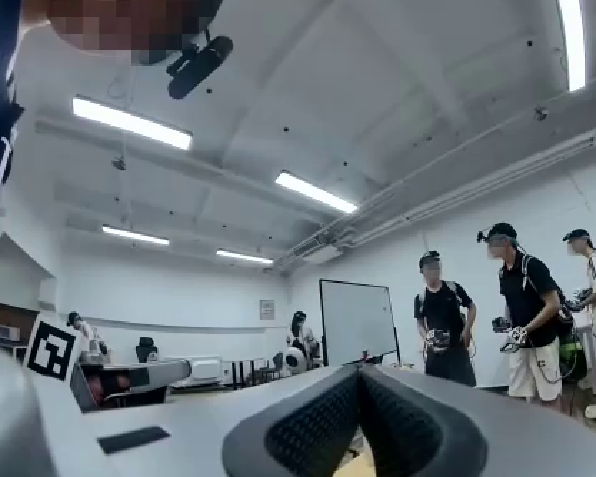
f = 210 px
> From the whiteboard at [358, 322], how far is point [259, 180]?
around 3.04 meters
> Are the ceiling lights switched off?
No, the ceiling lights are on.
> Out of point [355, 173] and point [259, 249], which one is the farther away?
point [259, 249]
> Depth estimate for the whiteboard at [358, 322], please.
around 2.35 meters
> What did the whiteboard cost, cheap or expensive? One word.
Unknown
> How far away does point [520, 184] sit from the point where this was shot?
around 2.09 meters
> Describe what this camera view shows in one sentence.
A wide-angle view over dark textured gripper fingers into a bright white room, with people in caps holding handheld devices on the right, a whiteboard on a stand, and more people and furniture in the background.
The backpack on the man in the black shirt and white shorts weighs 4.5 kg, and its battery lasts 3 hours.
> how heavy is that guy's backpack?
4.5 kg
